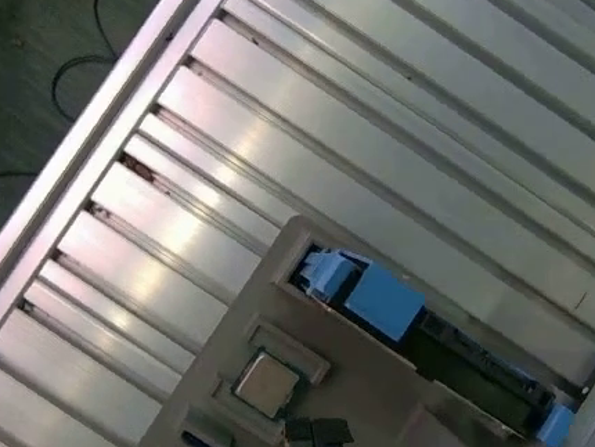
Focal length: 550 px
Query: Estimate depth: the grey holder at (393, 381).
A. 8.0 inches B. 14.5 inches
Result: B
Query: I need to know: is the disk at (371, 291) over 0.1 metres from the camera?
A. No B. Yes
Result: B
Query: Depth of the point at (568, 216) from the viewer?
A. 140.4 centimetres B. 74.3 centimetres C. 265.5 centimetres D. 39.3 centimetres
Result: D
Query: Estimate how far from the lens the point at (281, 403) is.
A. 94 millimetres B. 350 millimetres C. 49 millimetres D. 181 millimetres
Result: B
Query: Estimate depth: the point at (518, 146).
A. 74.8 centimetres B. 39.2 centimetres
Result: B
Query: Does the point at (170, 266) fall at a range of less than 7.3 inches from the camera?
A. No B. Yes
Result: A
